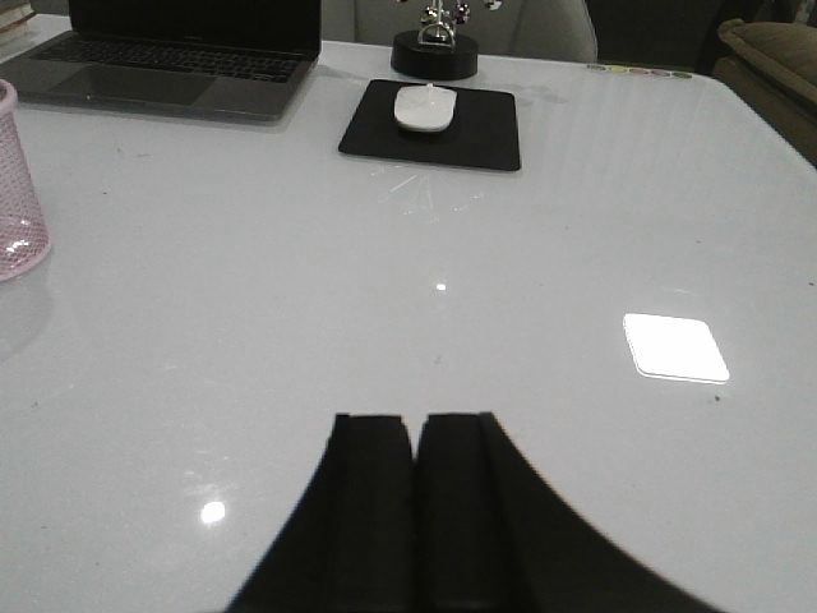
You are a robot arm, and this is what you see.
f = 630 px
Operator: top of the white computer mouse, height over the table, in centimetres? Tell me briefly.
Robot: It reaches 2.4cm.
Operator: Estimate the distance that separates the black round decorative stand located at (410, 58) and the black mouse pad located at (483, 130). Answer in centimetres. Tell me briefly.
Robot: Approximately 17.8cm.
